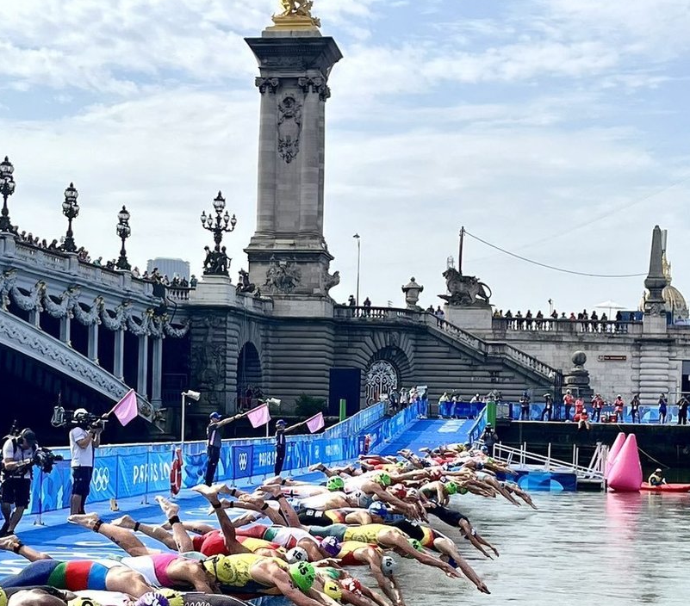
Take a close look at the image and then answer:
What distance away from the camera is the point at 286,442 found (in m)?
46.4

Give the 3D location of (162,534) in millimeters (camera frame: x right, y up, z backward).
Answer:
(-2085, -2650, -17578)

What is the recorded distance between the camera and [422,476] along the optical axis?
1356 inches

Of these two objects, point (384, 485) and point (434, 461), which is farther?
point (434, 461)

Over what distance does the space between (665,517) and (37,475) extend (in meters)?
23.0

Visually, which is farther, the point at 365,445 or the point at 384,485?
the point at 365,445

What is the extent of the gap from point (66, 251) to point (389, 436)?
709 inches

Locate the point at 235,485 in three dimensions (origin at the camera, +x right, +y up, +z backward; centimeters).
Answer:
(-285, -475, -4026)

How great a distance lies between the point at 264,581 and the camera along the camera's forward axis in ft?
50.0

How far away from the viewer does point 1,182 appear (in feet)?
219

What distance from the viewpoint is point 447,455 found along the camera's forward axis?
48.5 meters

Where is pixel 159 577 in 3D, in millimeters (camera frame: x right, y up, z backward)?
(-1780, -2636, -14770)

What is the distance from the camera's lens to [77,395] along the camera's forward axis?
6852 centimetres

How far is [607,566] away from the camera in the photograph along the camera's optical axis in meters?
32.4

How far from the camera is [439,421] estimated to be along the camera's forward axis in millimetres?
78278

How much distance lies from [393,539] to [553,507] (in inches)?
1190

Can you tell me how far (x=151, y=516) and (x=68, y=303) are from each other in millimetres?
37847

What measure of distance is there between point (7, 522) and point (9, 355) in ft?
129

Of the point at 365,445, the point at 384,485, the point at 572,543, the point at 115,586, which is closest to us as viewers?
the point at 115,586

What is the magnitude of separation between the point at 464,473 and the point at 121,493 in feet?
30.4

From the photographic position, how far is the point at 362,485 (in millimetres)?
26230

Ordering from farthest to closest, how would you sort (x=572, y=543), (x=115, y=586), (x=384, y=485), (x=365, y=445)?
(x=365, y=445) → (x=572, y=543) → (x=384, y=485) → (x=115, y=586)
